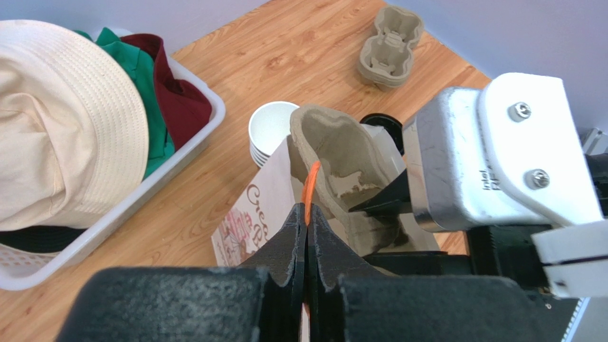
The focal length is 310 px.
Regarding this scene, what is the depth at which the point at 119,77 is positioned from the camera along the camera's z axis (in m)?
0.37

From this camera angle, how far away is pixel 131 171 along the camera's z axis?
40.2 cm

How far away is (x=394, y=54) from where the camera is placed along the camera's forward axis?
642mm

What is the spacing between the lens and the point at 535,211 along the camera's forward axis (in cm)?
8.3

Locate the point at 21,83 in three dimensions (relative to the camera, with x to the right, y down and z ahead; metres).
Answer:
(-0.305, -0.096, 0.324)

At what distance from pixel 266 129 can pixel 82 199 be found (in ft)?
0.81

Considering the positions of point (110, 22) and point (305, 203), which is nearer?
point (305, 203)

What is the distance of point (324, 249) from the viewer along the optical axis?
0.288 ft

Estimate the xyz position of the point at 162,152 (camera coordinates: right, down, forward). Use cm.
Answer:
(-19.9, -2.9, 41.9)

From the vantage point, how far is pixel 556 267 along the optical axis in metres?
0.08

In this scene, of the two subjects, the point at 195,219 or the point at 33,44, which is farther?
the point at 195,219

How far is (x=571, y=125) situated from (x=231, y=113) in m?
0.56

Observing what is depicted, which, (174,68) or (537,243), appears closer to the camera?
(537,243)

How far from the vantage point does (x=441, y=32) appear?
78.1 centimetres

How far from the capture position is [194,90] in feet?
1.54

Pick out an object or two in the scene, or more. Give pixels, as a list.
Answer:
- black lid [378, 123]

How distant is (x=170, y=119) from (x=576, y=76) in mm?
776

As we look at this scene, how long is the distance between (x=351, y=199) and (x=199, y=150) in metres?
0.34
